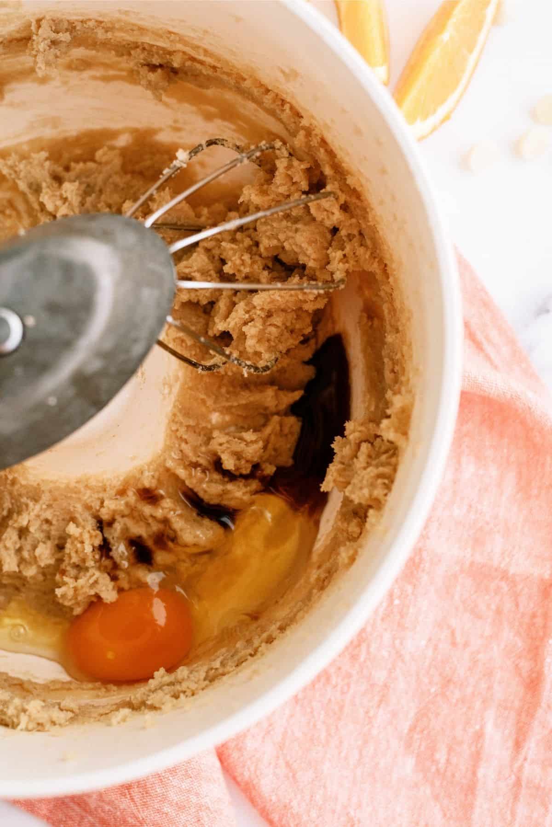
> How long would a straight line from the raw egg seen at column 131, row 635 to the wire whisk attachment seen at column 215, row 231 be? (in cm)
14.2 cm or so.
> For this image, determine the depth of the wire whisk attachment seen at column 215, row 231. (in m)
Looks like 0.332 m.
